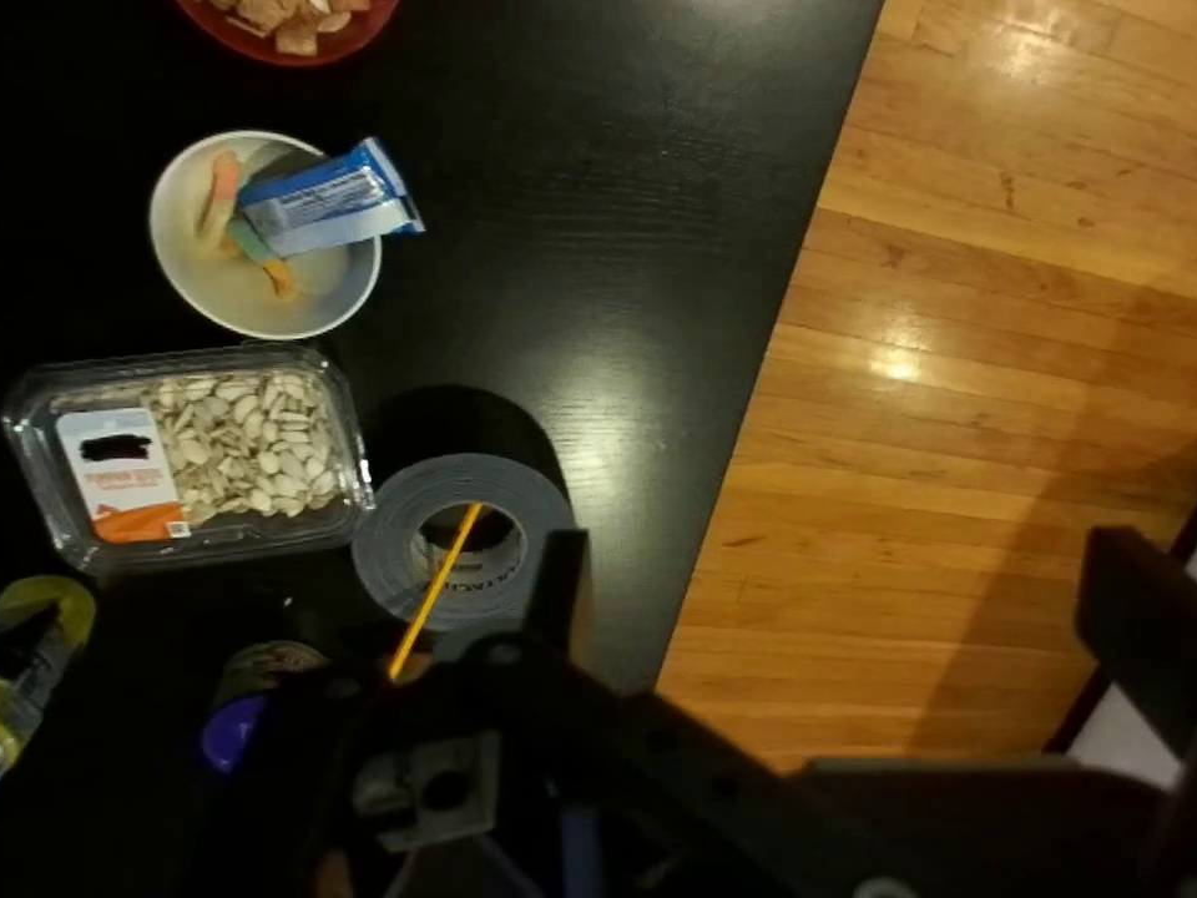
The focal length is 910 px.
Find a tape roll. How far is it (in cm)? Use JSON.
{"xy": [459, 444], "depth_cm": 64.6}
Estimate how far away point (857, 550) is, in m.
1.79
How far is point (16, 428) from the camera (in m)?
0.51
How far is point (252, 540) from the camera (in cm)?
58.5
